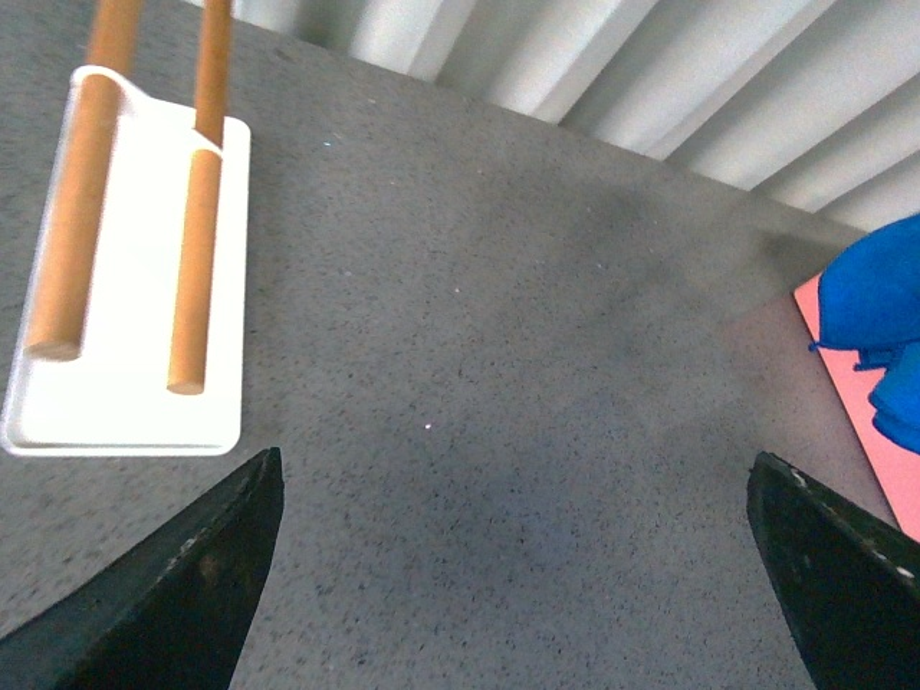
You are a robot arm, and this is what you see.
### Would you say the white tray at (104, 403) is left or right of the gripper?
left

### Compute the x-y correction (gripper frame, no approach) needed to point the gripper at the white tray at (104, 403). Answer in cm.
20 cm left, 10 cm down

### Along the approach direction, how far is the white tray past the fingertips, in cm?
17 cm

